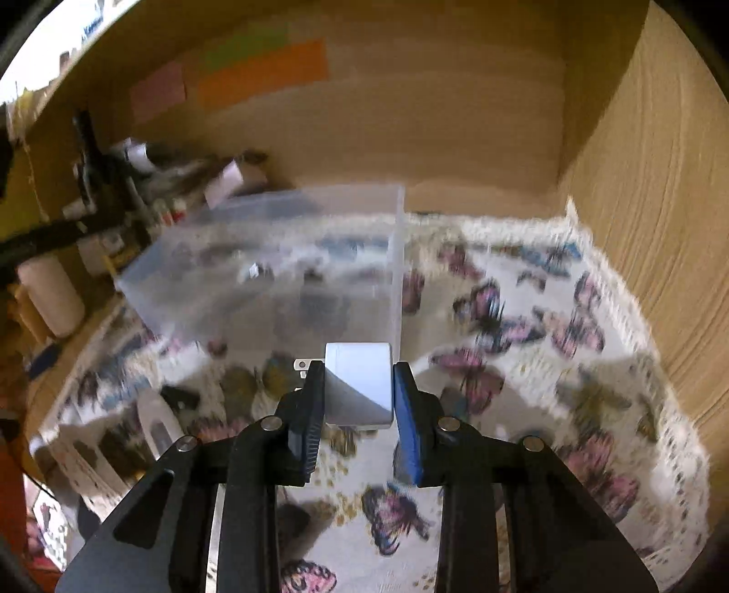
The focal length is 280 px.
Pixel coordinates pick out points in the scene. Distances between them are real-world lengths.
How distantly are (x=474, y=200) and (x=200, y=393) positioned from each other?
40.1cm

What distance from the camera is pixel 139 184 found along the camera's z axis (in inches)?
11.37

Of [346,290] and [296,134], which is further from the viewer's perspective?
[296,134]

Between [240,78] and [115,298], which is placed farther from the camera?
[115,298]

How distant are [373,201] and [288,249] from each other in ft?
0.392

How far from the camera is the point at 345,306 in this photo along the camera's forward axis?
9.66 inches

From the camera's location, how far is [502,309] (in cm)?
22.0

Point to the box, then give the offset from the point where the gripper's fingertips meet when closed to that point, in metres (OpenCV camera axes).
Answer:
(283, 256), offset (-0.089, -0.091, 0.193)

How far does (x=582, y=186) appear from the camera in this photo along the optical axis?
233 mm

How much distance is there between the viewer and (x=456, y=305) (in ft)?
0.753

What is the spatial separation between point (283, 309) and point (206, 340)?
79 mm

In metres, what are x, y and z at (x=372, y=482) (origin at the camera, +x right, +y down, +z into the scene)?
(0.009, 0.102, 0.136)

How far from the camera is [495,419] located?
152 millimetres

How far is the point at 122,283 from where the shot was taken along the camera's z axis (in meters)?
0.191

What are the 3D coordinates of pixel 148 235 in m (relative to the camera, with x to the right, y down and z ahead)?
(-0.314, -0.101, 0.330)

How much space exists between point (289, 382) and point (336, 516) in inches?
3.94

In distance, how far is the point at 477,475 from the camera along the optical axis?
0.056 m

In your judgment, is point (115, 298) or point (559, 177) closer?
point (559, 177)
